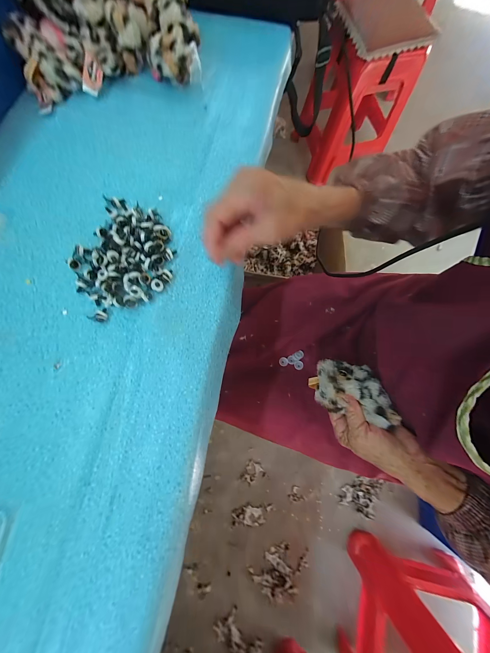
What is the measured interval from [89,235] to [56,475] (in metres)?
0.272

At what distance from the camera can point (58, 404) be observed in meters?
0.248

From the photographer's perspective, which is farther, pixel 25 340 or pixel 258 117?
pixel 258 117

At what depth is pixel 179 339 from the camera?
0.260 metres

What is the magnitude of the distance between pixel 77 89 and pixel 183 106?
154 millimetres

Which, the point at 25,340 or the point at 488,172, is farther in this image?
the point at 25,340

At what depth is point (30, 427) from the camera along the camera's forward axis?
24.2 centimetres

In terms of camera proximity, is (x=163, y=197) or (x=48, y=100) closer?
(x=163, y=197)

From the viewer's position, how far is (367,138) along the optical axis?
1.192 meters

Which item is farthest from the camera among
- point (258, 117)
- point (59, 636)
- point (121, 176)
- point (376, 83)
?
point (376, 83)

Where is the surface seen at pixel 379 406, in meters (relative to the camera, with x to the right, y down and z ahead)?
(0.168, 0.100, 0.285)

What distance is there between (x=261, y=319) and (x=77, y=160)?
36.4 cm

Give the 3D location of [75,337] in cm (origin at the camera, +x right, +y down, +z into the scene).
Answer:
(-19.5, 1.3, 26.3)

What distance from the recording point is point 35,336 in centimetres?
26.3

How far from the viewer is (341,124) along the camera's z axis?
102.8 centimetres

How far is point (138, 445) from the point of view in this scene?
0.780ft

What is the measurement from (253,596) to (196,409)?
111.2 centimetres

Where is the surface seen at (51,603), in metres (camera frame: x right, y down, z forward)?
(-0.179, 0.255, 0.210)

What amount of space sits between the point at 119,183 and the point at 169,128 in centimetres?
11.2

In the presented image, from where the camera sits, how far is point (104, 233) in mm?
283

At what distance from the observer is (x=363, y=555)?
2.730 ft

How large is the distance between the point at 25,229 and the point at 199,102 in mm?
305

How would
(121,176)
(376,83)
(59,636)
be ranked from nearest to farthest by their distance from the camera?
1. (59,636)
2. (121,176)
3. (376,83)
